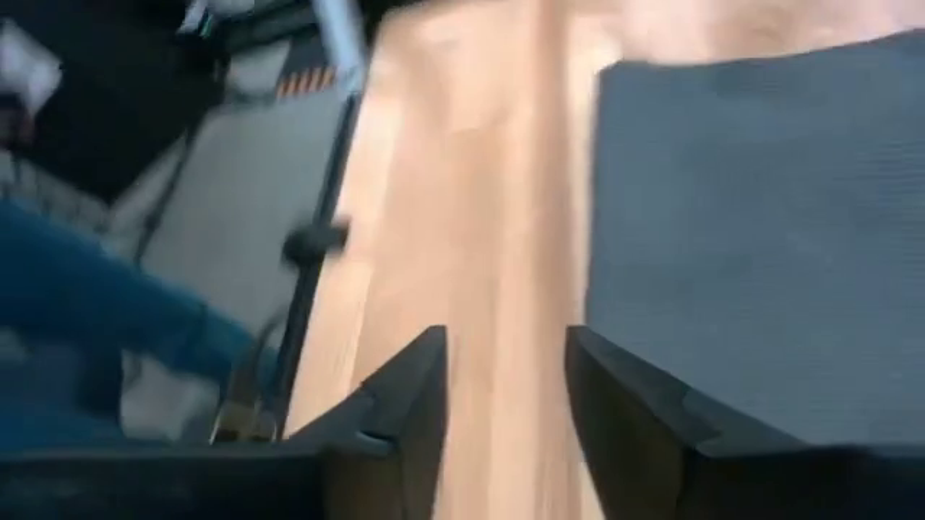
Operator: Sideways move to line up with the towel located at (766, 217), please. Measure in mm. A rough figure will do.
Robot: Right 147 mm.
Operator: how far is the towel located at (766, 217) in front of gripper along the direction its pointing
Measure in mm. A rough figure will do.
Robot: About 139 mm.
